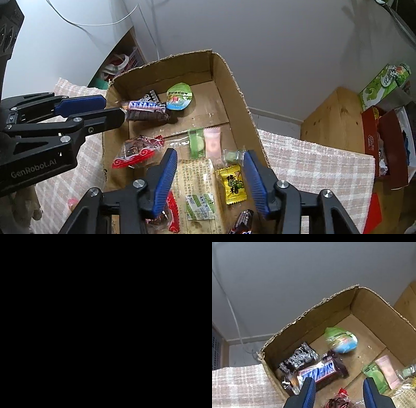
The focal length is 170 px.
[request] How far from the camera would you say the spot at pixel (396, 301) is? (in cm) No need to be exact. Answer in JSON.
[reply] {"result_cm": 85}
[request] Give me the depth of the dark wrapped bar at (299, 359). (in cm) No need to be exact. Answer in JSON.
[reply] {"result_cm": 21}
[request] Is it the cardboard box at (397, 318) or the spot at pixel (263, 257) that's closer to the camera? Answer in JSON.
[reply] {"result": "cardboard box at (397, 318)"}
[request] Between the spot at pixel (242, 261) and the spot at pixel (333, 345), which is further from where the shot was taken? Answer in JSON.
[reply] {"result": "spot at pixel (242, 261)"}
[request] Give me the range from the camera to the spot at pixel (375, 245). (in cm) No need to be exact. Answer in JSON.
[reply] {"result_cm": 52}
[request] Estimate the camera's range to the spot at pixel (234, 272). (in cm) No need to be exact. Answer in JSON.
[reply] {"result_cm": 53}
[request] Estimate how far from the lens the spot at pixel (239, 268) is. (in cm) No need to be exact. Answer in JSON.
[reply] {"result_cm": 52}
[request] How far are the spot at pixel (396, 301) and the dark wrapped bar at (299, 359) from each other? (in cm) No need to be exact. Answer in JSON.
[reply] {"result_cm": 82}
